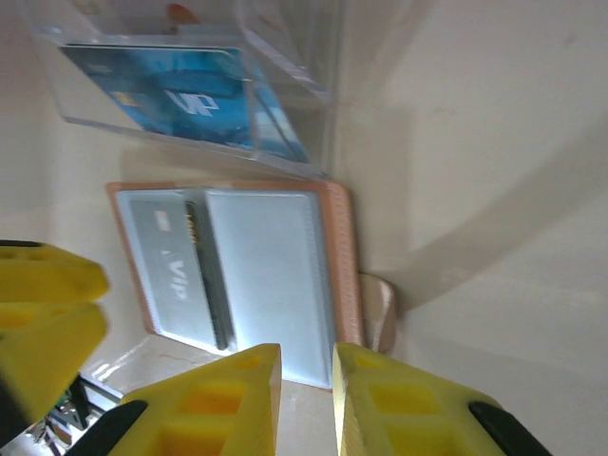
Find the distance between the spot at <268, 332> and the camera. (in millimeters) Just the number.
180

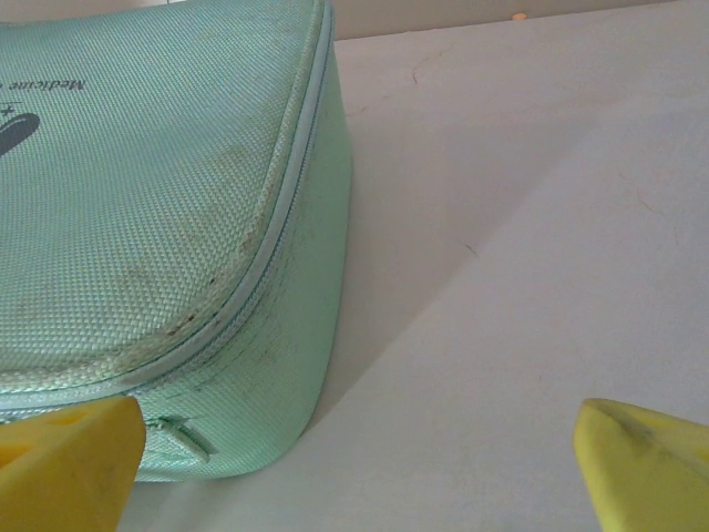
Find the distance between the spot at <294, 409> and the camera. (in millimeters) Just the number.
146

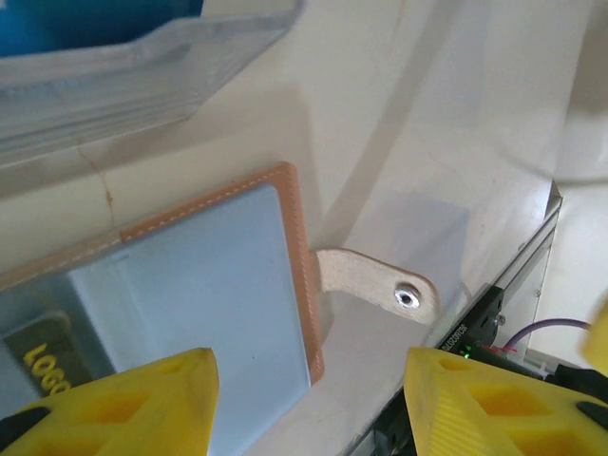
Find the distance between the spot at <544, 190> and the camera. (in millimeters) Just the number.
409

